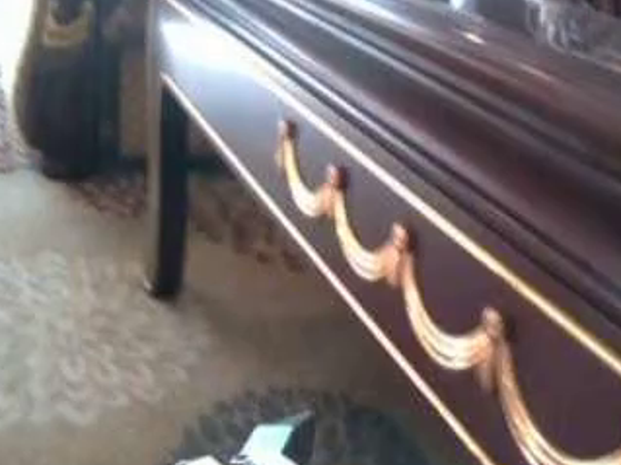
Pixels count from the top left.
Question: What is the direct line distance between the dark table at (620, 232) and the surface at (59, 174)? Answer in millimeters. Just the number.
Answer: 1470

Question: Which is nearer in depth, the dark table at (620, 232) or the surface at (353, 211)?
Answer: dark table at (620, 232)

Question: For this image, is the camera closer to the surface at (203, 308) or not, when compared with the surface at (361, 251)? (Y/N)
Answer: N.

